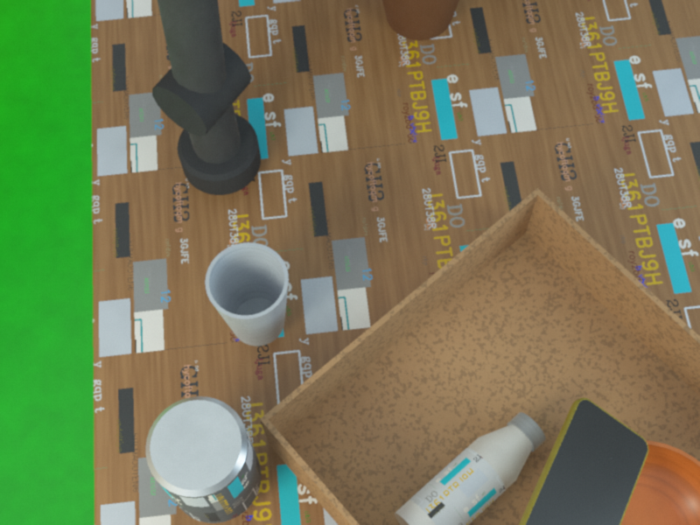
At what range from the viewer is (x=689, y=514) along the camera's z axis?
0.812 m

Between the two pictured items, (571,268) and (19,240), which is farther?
(19,240)

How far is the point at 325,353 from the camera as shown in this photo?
2.905ft

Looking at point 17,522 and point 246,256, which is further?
point 17,522

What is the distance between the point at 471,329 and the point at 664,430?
7.04 inches

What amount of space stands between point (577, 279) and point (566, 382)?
9.5 cm

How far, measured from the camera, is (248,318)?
31.66 inches

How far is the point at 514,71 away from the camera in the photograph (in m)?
1.001

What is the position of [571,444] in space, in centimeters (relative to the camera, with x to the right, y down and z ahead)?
(16.7, 13.7, 77.6)

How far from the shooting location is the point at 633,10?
102.8 centimetres

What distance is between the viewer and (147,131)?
981mm

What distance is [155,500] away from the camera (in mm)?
836

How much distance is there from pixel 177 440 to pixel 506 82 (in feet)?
1.576

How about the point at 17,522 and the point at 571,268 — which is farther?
the point at 17,522

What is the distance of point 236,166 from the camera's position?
92.3cm

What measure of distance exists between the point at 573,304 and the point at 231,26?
436 mm

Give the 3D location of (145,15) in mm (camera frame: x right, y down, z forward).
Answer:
(-206, -249, 1038)

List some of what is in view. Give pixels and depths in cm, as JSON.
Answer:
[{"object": "bottle", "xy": [474, 476], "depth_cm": 79.2}, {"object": "cup", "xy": [249, 291], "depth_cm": 89.2}, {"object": "can", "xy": [204, 459], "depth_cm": 73.7}]
